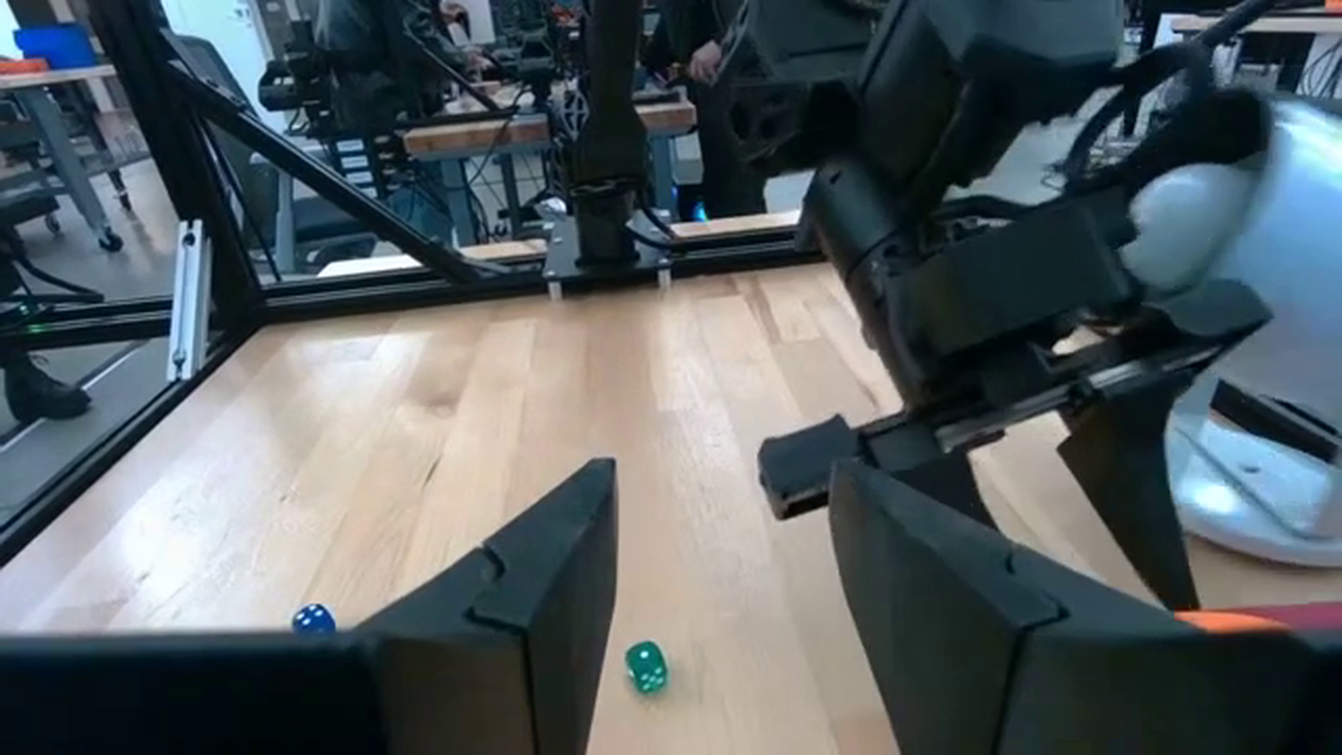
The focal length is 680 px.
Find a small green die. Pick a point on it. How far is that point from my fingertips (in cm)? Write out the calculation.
Where the fingertips would meet: at (734, 490), depth: about 10.9 cm
Small green die: at (644, 661), depth: about 27.6 cm
Forward = object depth - fingertip depth = 27.6 - 10.9 = 16.7 cm
Right of the fingertips: about -2.0 cm
Down from the fingertips: about 9.8 cm
Distance = sqrt(forward^2 + right^2 + down^2) = sqrt(16.7^2 + (-2.0)^2 + 9.8^2) = 19.5 cm
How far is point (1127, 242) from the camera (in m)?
0.202
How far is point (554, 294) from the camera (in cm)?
65.9
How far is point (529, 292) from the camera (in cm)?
67.8
